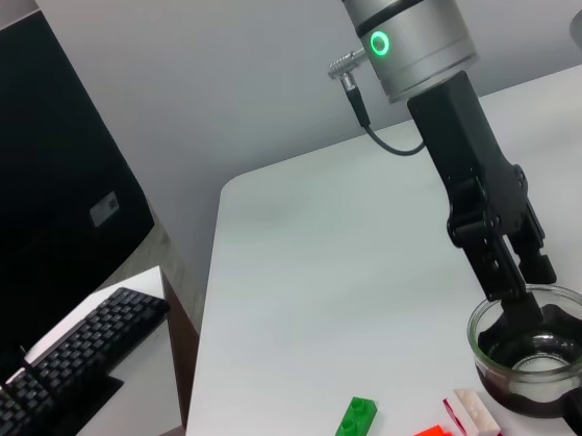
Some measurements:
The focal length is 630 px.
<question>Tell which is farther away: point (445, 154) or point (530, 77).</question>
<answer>Point (530, 77).</answer>
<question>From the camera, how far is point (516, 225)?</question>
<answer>15.4 inches.</answer>
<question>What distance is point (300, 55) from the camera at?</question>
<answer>28.6 inches.</answer>
